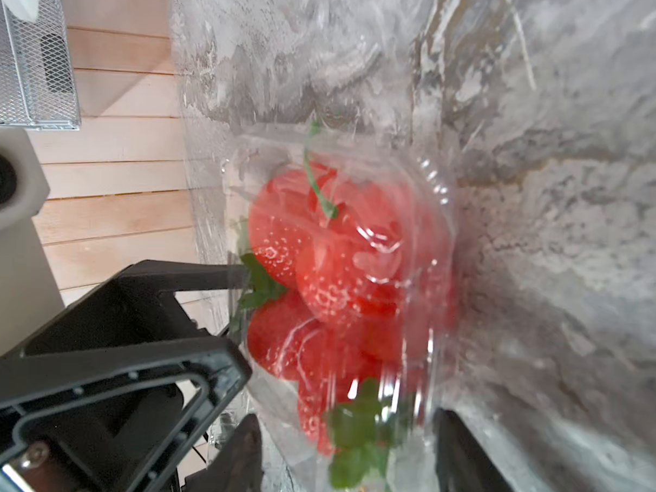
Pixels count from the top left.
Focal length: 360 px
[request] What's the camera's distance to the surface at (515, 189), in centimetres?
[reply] About 8.1 cm from the camera.
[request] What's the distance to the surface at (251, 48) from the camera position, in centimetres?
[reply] It's 23.4 cm away.
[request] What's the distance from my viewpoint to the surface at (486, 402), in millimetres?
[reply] The depth is 99 mm.
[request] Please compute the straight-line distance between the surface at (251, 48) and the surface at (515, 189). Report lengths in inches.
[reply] About 8.2 in apart.
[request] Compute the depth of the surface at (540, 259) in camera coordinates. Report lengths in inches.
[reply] 3.1 in, roughly.
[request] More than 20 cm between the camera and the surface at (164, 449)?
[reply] Nope.
